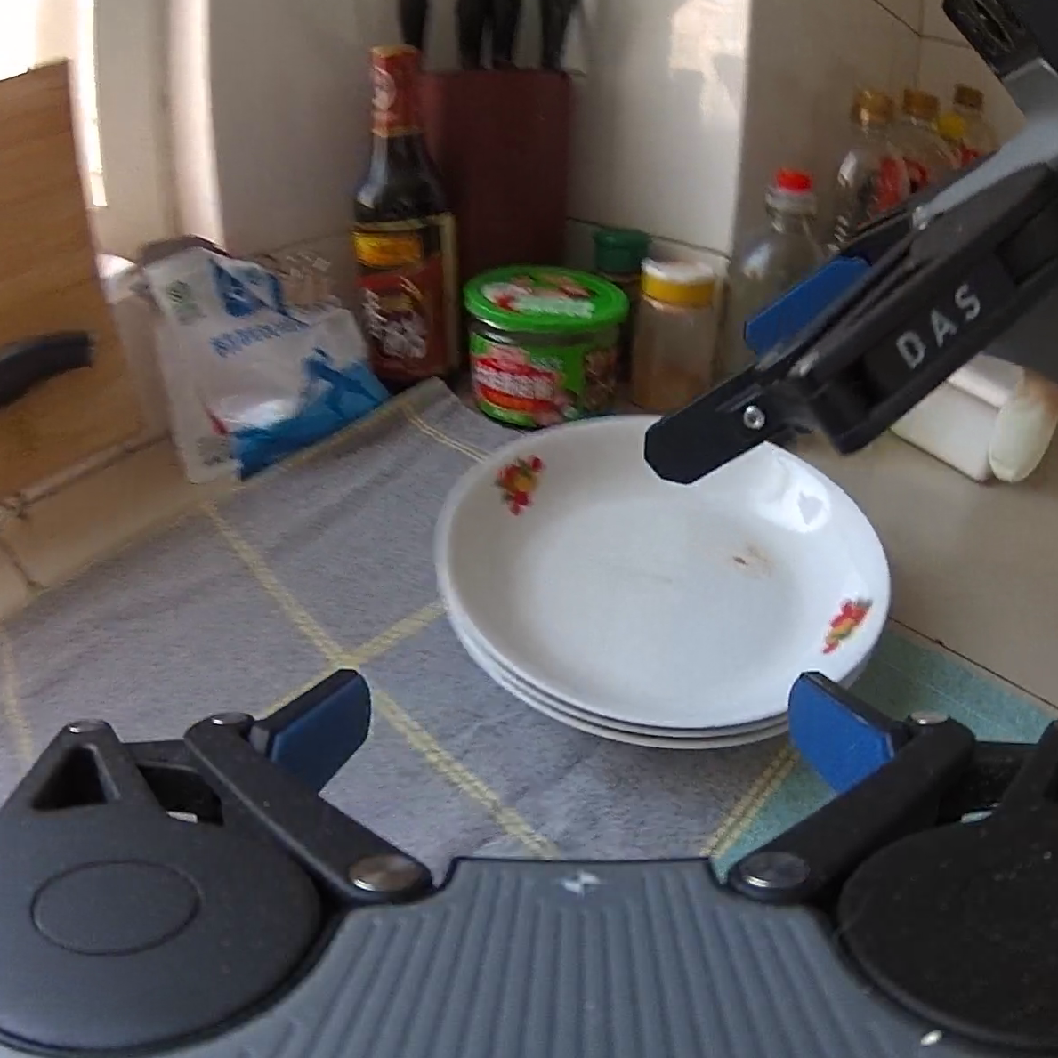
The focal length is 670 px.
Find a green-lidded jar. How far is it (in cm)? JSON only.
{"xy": [545, 341], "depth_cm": 38.6}
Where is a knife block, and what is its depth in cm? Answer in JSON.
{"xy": [495, 114], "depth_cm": 39.4}
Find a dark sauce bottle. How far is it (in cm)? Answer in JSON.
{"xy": [400, 225], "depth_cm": 37.9}
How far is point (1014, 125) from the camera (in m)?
0.535
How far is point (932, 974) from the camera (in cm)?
4.1
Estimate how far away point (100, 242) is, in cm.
39.1
